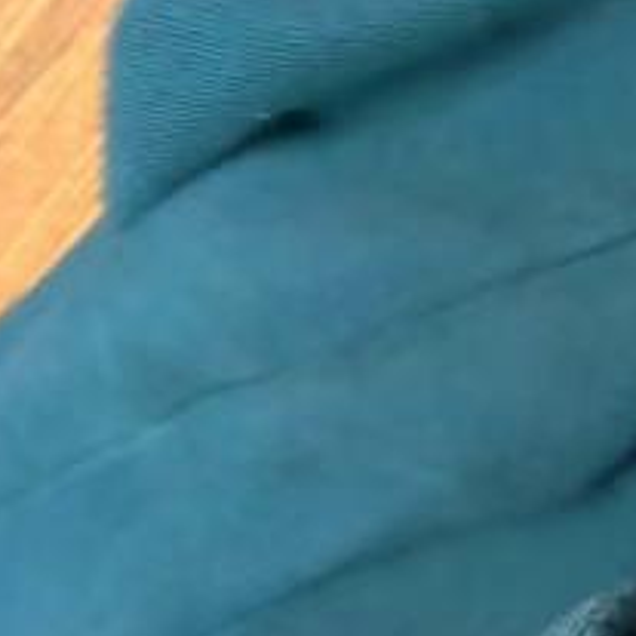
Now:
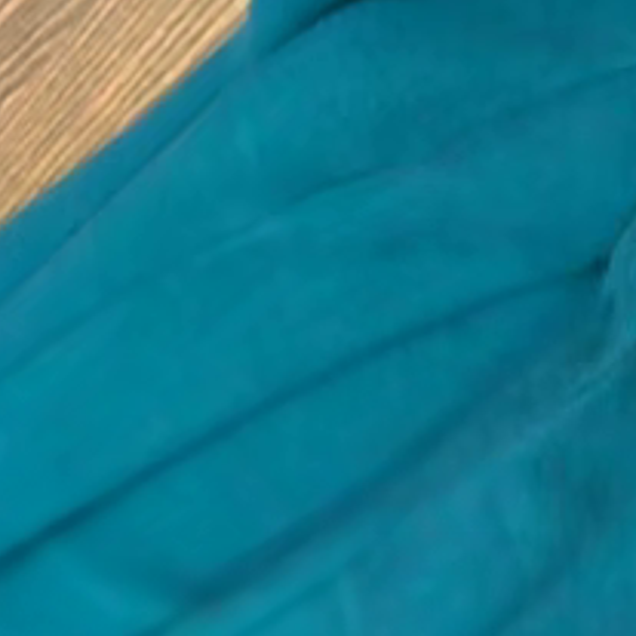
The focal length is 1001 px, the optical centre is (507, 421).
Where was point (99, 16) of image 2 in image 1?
[2, 167]
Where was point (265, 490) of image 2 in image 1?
out of view
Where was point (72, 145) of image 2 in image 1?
out of view
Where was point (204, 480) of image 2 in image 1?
out of view
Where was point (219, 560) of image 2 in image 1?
out of view
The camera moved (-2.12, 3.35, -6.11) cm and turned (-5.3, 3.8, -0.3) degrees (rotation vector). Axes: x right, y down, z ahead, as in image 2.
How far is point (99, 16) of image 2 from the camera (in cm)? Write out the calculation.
Match in image 1: (2, 167)
Lens distortion: small
Without the rotation = (2, 167) rotated by (5.3, -3.8, 0.3) degrees = (-99, 51)
Shift in x = -99 − 99 = -198 px
Pixels from centre = -99 − 507 = -606 px
Depth = (focal length × move right − pixels from centre × move ahead) ÷ shift = (1001 × (-2.12) − (-606) × (-6.11)) ÷ (-198) = (-2122.12 − 3702.66) ÷ (-198) = -5824.78 ÷ (-198) = 29.4 cm
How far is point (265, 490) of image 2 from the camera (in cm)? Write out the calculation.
Match in image 1: out of view, so can't triangulate
Depth ≈ 28.5 cm
